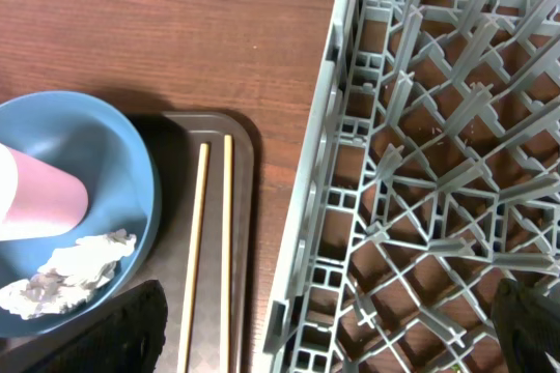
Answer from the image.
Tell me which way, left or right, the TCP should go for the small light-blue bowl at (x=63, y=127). Looks like left.
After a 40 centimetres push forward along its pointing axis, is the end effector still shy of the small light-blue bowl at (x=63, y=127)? No
